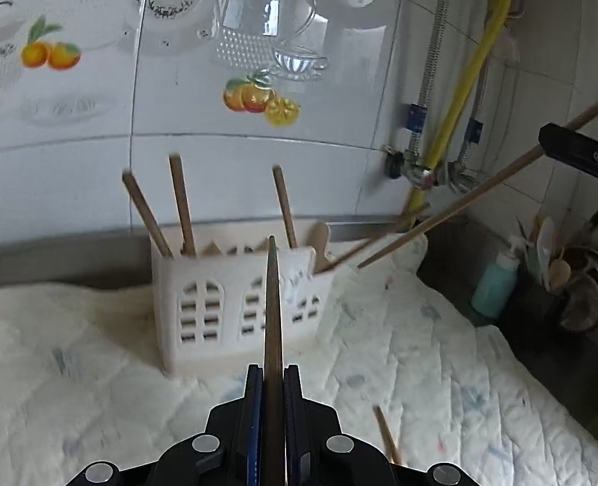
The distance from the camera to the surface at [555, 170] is 52 centimetres.
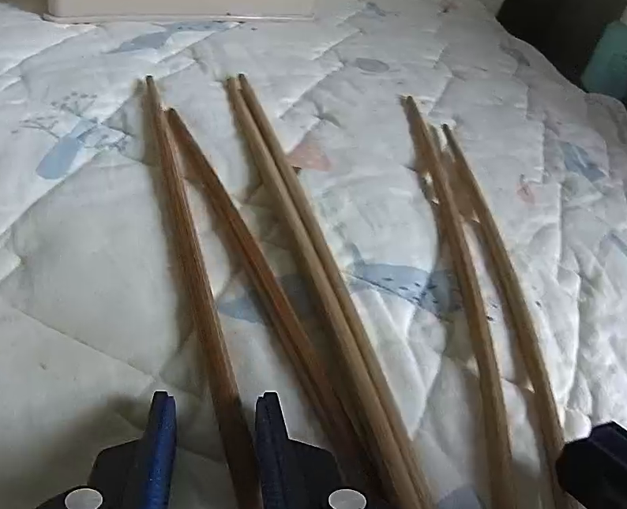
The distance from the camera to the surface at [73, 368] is 12 centimetres.
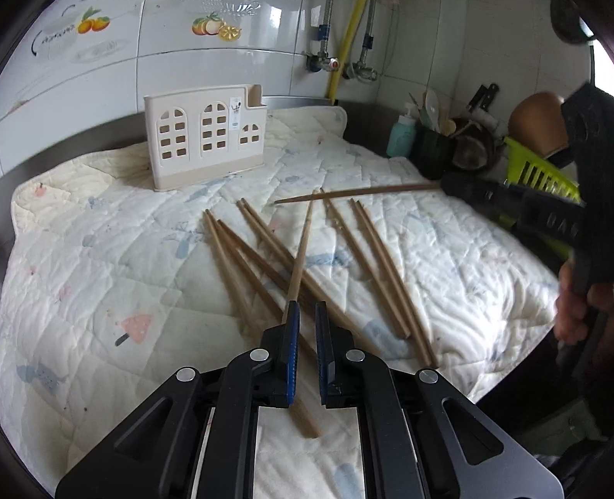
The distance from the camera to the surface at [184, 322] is 16 centimetres.
